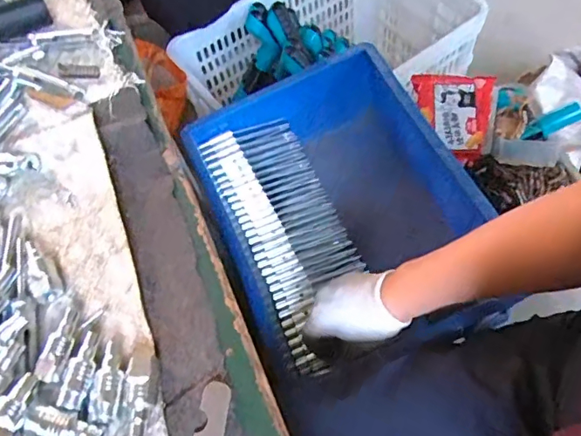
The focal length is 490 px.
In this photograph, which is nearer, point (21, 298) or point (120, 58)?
point (21, 298)

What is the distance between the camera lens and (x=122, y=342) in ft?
1.175

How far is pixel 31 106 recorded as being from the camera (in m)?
0.476

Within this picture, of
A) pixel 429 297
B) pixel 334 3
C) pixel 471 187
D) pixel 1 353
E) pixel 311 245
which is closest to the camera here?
pixel 1 353

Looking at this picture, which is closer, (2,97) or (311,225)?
(2,97)

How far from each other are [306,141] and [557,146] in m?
0.357

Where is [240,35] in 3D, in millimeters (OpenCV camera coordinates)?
(-104, -378, 1005)

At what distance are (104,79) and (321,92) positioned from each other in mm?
312

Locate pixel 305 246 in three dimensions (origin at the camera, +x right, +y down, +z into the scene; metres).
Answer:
(0.020, 0.038, 0.650)

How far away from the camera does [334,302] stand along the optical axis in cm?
50.9

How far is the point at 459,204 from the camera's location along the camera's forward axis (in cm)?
60.0

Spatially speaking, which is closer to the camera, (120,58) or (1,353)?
(1,353)

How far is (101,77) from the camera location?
489 millimetres

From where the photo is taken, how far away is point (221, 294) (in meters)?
0.369

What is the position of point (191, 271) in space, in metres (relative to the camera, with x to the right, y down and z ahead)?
(-0.078, 0.042, 0.383)

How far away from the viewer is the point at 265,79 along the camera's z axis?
3.551 feet

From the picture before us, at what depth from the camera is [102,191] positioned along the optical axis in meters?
0.419

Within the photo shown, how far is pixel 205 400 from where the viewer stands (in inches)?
12.82

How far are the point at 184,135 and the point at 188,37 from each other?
0.360m

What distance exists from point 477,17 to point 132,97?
0.696 metres

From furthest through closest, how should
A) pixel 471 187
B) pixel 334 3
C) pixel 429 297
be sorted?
1. pixel 334 3
2. pixel 471 187
3. pixel 429 297

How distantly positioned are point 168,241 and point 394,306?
23.0 centimetres

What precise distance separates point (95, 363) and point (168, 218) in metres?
0.125
